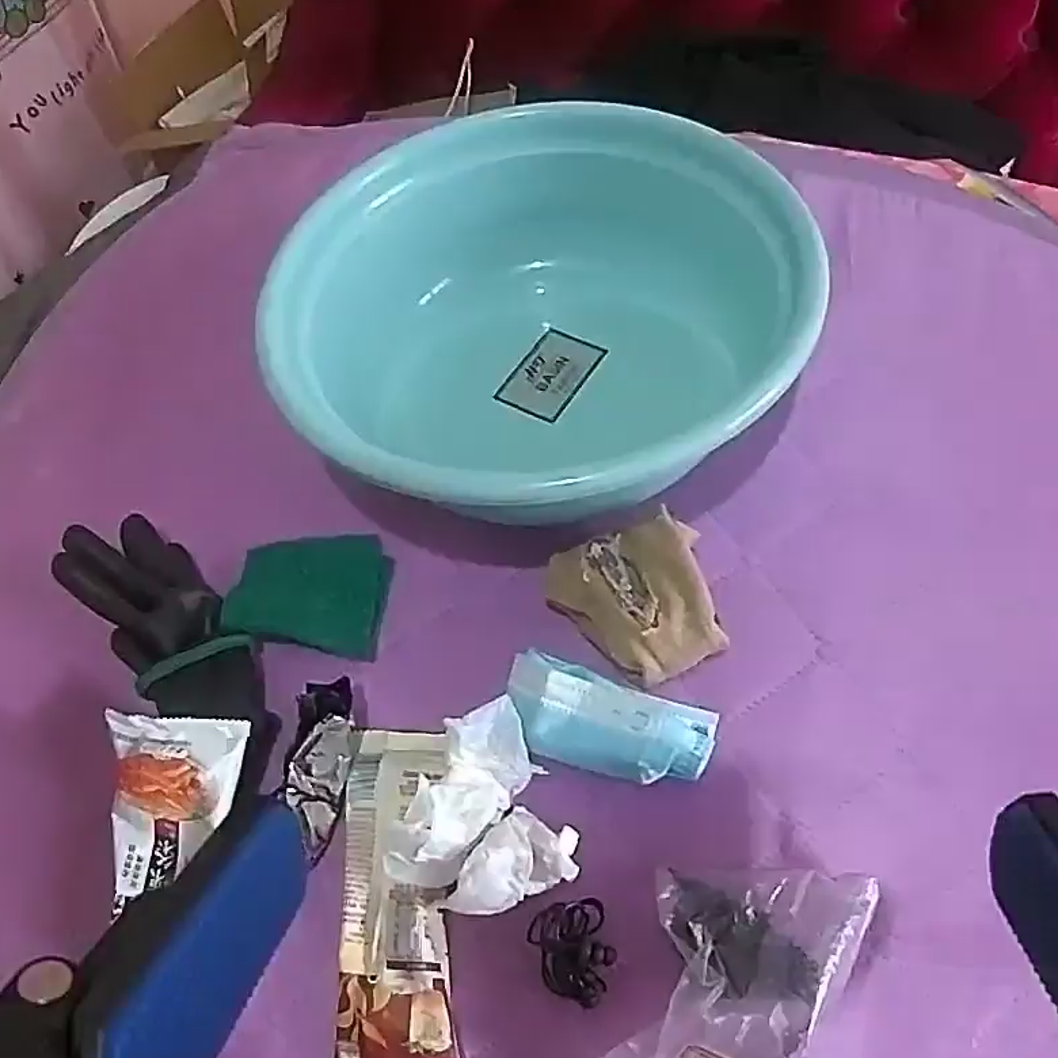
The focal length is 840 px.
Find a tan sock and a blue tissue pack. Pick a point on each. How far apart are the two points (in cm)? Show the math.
Tan sock: pixel (636, 589), depth ≈ 35.1 cm
Blue tissue pack: pixel (583, 718), depth ≈ 33.3 cm
Gap in the image plane ≈ 5.6 cm
Depth gap = 35.1 - 33.3 = 1.8 cm
Distance = √(gap in the image plane² + depth gap²) = √(5.6² + 1.8²) = 5.9 cm
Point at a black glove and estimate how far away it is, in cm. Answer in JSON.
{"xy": [145, 589], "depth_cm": 34.7}
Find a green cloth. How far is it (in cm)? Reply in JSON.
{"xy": [312, 589], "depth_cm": 37.6}
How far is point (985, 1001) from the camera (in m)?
0.29
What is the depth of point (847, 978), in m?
0.29
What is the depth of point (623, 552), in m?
0.36
